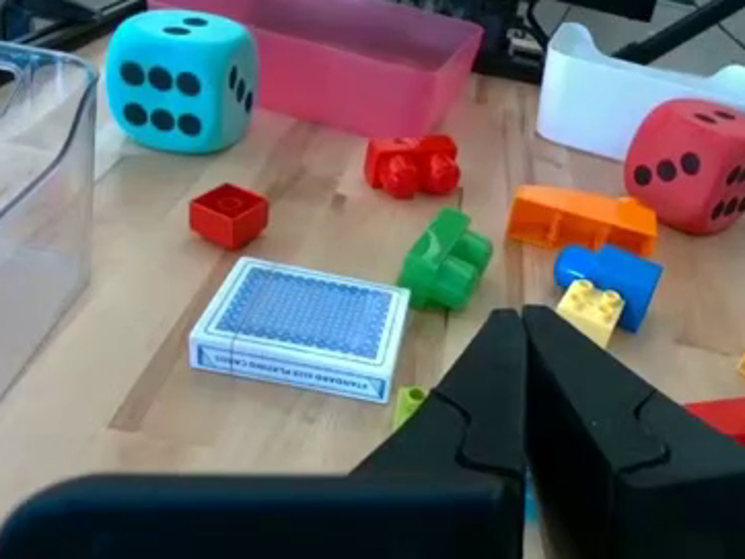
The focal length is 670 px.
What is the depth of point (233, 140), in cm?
48.6
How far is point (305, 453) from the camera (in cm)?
27.3
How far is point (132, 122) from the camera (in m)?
0.454
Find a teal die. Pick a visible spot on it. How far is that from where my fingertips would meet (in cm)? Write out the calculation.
Where the fingertips would meet: at (522, 334), depth ≈ 11.0 cm
Teal die: at (182, 56), depth ≈ 43.2 cm
Ahead = object depth − fingertip depth = 43.2 − 11.0 = 32.2 cm
Right of the fingertips ≈ -19.1 cm
Down from the fingertips ≈ -12.4 cm
Straight-line distance = √(ahead² + right² + down²) = √(32.2² + (-19.1)² + (-12.4)²) = 39.4 cm
